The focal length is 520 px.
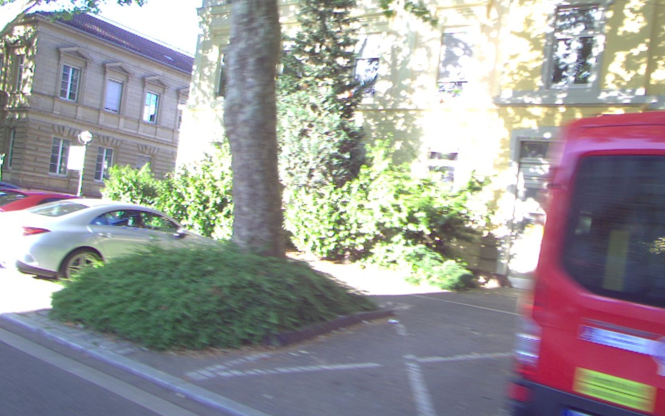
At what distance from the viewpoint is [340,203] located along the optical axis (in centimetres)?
1525

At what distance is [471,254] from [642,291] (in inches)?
537

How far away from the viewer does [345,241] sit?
15.4m

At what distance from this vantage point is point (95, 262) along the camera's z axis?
7.36 m

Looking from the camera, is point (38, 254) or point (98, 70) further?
point (98, 70)

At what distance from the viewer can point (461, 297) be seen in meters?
12.2

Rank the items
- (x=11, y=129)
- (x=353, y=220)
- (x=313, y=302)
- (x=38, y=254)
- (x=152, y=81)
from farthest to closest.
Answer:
(x=152, y=81) → (x=11, y=129) → (x=353, y=220) → (x=38, y=254) → (x=313, y=302)

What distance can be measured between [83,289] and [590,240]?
19.8ft

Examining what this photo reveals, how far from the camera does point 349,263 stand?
1543 cm

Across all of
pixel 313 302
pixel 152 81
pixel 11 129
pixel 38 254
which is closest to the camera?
pixel 313 302

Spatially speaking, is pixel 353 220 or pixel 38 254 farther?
pixel 353 220

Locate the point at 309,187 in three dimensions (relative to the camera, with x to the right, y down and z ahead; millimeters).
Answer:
(-660, -560, 15394)

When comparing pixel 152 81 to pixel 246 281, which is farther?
pixel 152 81

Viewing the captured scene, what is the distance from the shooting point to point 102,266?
730 centimetres

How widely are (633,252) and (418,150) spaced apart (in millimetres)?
14900

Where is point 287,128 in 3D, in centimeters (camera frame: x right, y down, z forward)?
(-130, -221, 1531)

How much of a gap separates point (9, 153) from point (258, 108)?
3020 centimetres

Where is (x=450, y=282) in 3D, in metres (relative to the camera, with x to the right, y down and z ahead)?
(3.04, 1.84, 13.18)

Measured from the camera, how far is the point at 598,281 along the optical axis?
119 inches

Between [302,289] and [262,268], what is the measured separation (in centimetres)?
60

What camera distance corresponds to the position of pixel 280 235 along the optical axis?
7634 mm

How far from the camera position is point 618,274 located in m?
2.97

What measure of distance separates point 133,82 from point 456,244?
2665 cm
